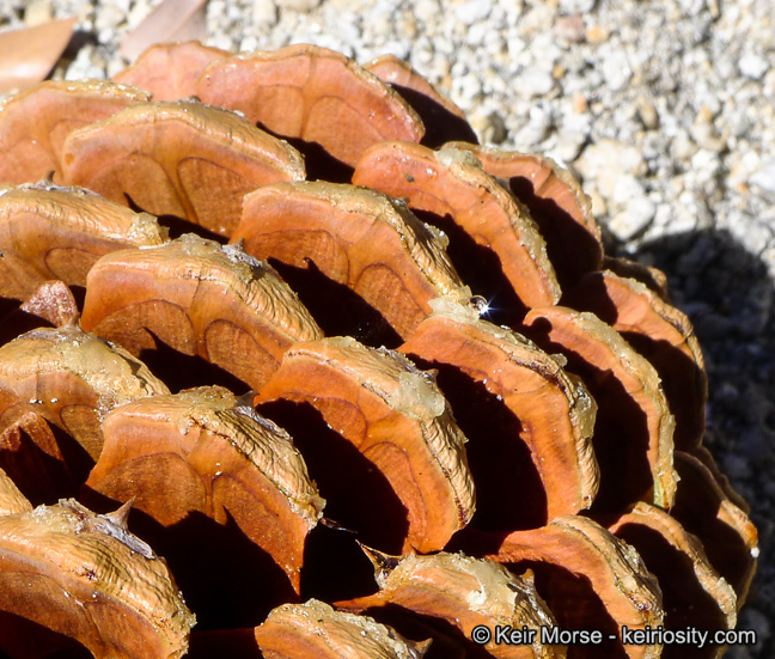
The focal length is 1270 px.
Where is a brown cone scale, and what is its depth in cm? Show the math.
Location: (179, 160)
Opposite edges: (65, 153), (304, 172)
Size in pixels = √((304 - 65)² + (172 - 153)²) = 240 px
True size ≈ 2.7 cm
Depth = focal length × true size / size in pixels = 1270 × 2.7 / 240 = 14.3 cm
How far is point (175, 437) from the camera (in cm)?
11.6
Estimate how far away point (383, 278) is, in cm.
13.6
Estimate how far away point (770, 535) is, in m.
0.188
